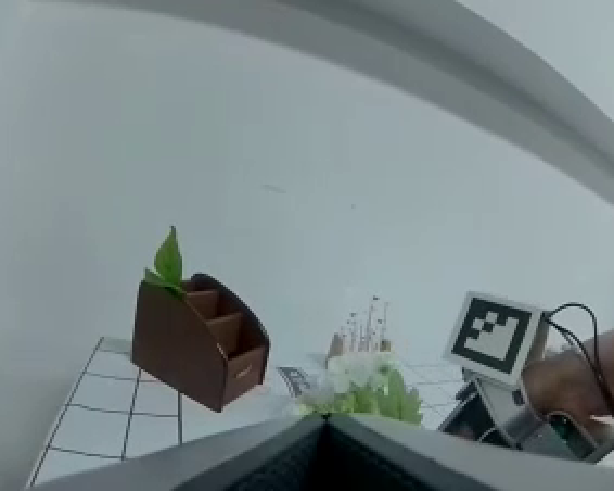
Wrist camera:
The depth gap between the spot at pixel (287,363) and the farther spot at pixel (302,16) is 83 millimeters.
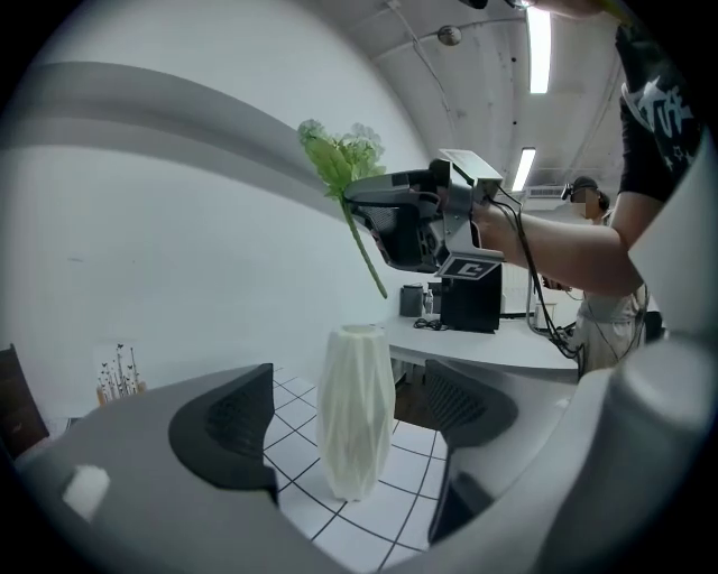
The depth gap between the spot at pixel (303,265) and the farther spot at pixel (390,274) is 612 millimeters.
